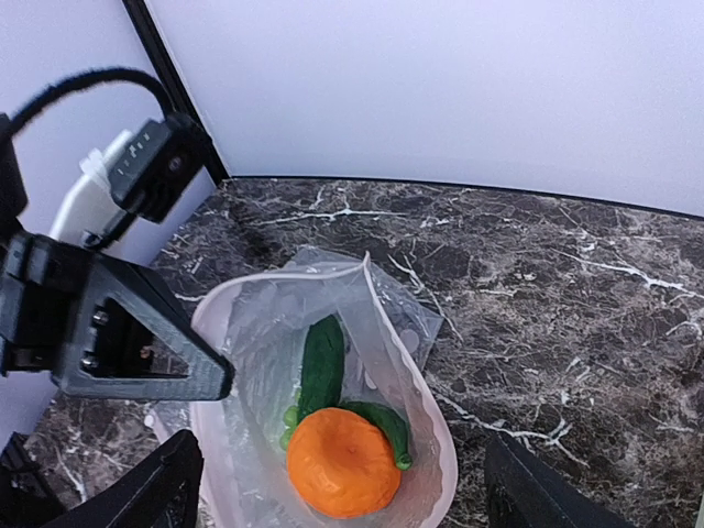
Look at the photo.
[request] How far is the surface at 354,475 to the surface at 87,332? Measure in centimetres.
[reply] Approx. 17 centimetres
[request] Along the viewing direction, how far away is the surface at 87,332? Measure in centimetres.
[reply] Approx. 14 centimetres
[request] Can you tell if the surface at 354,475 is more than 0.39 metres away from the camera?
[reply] No
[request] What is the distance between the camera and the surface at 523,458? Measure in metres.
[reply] Approx. 0.07 metres
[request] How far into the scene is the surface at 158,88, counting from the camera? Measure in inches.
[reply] Approx. 6 inches
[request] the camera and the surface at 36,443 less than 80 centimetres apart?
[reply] Yes
